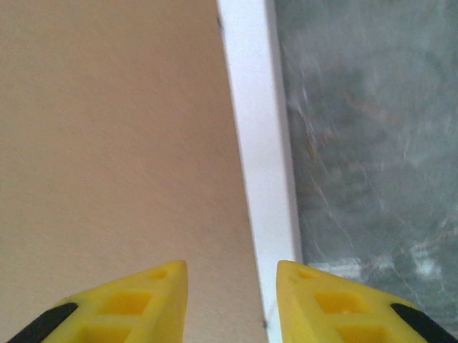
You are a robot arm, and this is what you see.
Aligning with the white strip at [248, 21]. Lateral correction? Vertical correction in inches? Use signs: + is right and up. -> +0.3, +3.0
How much farther forward along the tool axis is the white strip at [248, 21] than the fingertips in inches? -> 2.8
